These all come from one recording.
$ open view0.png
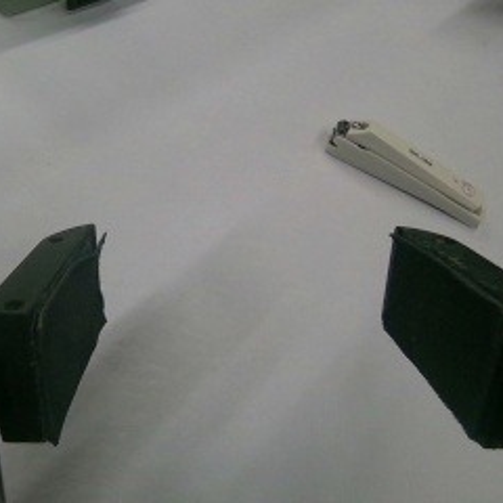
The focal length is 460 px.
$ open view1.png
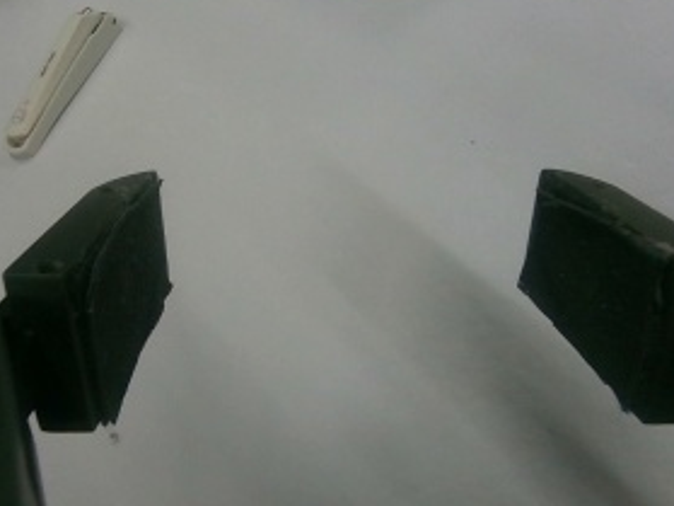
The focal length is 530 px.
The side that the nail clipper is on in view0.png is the right.
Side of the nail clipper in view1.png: left.
